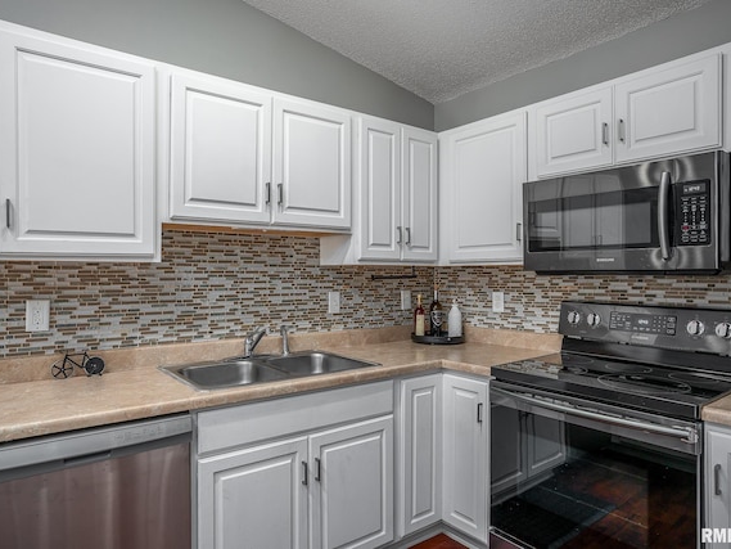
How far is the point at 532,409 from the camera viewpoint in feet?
6.37

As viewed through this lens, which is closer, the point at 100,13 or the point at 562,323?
the point at 100,13

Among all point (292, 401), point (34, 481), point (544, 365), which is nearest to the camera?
point (34, 481)

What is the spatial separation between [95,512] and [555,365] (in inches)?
70.4

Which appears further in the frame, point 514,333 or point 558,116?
point 514,333

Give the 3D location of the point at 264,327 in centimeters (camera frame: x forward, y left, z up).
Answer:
(236, 49, -25)

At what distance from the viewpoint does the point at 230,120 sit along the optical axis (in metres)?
1.97

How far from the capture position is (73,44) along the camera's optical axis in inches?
64.1

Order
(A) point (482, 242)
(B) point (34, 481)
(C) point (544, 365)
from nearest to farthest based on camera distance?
1. (B) point (34, 481)
2. (C) point (544, 365)
3. (A) point (482, 242)

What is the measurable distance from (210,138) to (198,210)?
11.4 inches

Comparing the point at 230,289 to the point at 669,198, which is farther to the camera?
the point at 230,289

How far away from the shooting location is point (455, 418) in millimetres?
2264

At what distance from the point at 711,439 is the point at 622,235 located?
78 cm

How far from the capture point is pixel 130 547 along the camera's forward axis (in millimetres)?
1432

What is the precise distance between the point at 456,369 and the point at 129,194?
1.53 m

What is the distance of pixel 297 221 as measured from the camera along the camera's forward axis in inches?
85.1

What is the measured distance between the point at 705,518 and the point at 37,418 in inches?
77.7

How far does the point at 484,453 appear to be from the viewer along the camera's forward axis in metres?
2.14

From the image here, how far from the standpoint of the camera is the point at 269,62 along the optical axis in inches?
95.0

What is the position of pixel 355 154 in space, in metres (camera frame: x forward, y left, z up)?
(2.38, 0.05, 0.58)

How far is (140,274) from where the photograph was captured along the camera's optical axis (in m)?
2.05

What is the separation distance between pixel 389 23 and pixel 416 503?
225 cm

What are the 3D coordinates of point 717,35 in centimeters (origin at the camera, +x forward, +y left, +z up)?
(201, -140, 95)
